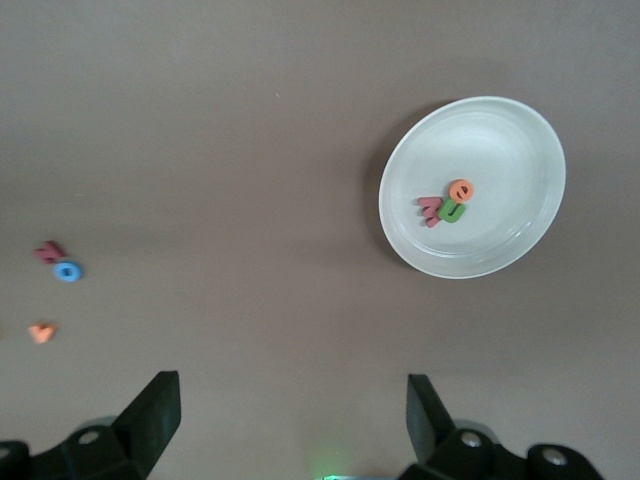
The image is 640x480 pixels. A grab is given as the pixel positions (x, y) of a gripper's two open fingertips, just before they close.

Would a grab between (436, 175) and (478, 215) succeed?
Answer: Yes

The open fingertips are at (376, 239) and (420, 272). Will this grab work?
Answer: No

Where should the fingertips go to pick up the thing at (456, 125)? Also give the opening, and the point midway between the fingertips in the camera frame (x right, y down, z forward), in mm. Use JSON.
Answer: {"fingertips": [[431, 178], [489, 197]], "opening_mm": 72, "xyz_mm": [152, -59, 425]}

